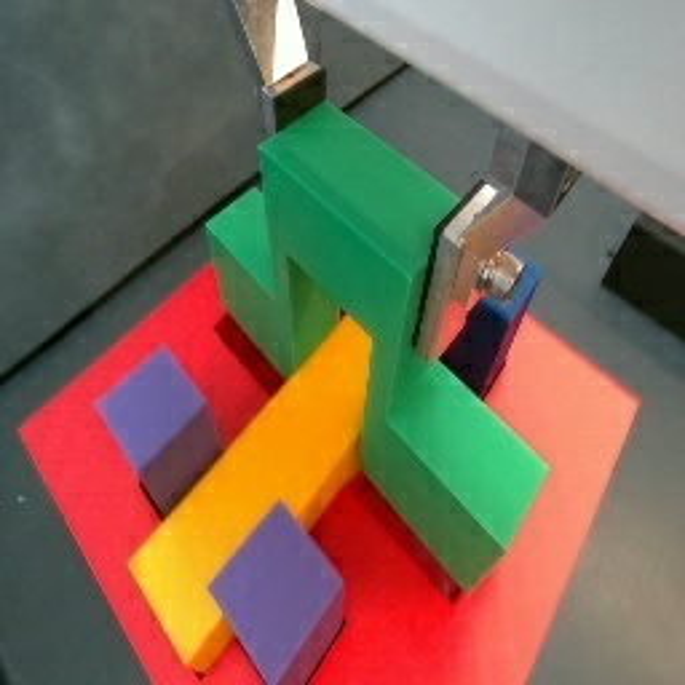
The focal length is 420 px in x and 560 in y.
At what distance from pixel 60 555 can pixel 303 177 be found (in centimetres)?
21.9

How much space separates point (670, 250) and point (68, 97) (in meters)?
0.43

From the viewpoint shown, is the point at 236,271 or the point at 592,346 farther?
the point at 592,346

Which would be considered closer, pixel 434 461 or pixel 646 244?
pixel 434 461

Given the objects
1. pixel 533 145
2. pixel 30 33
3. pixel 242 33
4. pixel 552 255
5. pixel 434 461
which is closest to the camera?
pixel 533 145

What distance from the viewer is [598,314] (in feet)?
1.04

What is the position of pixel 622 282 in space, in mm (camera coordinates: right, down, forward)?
(221, -36, 318)

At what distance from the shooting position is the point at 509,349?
232 mm

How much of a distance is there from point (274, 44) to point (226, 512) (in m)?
0.13

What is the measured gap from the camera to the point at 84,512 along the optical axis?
191 millimetres

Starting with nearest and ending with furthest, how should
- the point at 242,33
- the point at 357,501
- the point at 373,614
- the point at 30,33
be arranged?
the point at 242,33, the point at 373,614, the point at 357,501, the point at 30,33

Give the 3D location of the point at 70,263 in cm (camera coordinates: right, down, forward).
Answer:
(-19.2, -4.5, 30.3)

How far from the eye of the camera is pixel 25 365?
0.965ft

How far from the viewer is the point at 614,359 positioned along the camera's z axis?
0.30m

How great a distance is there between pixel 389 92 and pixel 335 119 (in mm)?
352

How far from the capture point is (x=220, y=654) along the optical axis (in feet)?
0.54

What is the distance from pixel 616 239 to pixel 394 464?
11.99 inches

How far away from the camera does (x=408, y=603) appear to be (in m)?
0.18

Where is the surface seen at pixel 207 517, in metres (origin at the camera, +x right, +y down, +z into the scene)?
(-0.050, 0.050, 0.163)

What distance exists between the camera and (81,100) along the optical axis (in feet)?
0.99

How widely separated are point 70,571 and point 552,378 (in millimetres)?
278

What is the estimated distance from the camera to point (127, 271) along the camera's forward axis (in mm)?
325

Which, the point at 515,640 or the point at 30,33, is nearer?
the point at 515,640
